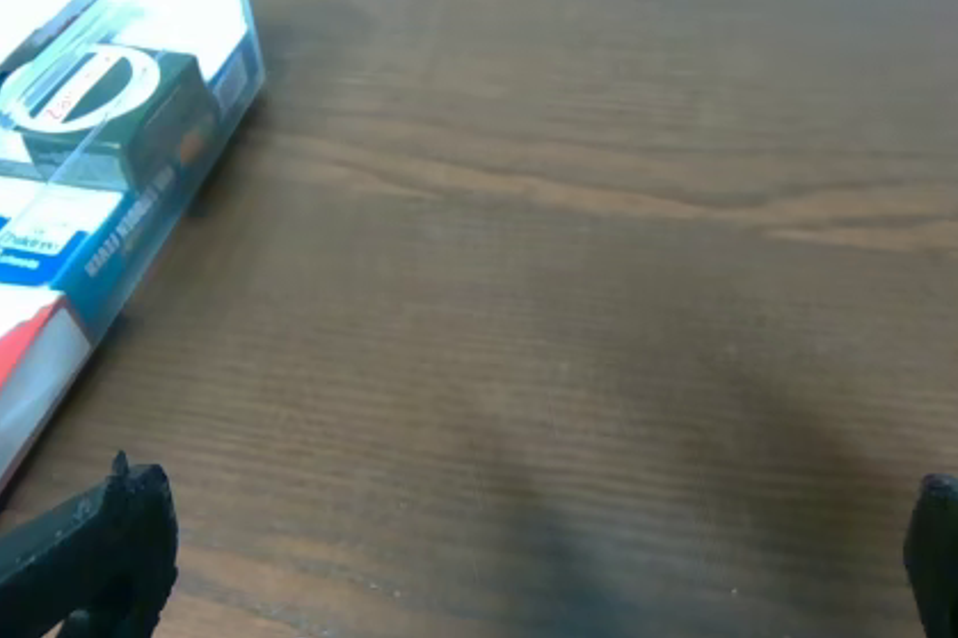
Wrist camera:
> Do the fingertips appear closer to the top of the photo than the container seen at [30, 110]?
No
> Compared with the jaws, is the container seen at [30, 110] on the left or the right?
Left
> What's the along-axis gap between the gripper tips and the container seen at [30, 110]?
About 7.6 inches
